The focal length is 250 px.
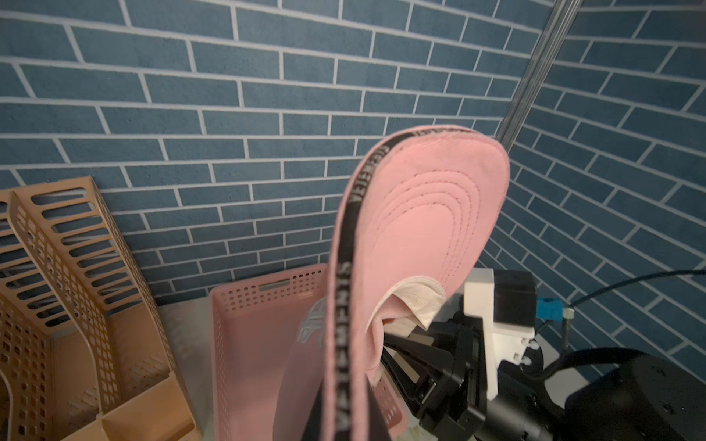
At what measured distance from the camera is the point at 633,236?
18.30 inches

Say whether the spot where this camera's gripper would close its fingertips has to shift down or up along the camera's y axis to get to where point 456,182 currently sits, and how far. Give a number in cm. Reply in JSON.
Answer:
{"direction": "up", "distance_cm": 7.3}

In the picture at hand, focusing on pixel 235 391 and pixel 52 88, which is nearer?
pixel 52 88

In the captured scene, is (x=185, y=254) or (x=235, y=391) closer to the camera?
(x=235, y=391)

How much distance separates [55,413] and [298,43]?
64.9cm

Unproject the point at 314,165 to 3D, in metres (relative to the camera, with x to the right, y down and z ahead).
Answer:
(-0.063, -0.135, 0.505)

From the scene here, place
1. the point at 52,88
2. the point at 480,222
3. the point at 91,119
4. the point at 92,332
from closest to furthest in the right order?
the point at 480,222 → the point at 52,88 → the point at 91,119 → the point at 92,332

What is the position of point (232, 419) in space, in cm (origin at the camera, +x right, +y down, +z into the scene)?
(-18.2, 27.6, 39.8)

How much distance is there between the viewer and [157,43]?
12.64 inches

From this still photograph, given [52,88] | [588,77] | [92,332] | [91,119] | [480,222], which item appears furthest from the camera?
[588,77]

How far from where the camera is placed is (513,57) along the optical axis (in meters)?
0.53

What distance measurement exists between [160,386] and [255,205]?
1.020ft

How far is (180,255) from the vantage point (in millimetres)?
507

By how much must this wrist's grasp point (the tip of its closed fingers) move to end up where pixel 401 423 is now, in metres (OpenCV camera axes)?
(0.081, 0.199, 0.257)

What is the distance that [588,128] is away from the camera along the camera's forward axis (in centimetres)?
50.0

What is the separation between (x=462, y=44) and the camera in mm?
476

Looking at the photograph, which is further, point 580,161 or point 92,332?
point 580,161

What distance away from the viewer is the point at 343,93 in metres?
0.45

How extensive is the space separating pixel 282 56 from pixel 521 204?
635mm

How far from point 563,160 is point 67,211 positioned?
931mm

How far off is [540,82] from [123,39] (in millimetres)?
762

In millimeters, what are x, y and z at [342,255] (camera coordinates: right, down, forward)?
(-1, 4, 59)

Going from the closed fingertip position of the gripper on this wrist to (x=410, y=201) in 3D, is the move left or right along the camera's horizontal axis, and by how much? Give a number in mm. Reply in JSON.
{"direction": "right", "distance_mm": 27}

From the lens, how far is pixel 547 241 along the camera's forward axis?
597mm

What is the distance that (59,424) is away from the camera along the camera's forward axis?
1.210ft

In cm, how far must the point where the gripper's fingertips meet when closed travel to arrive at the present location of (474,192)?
9.7

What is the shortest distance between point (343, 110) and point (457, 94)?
267 mm
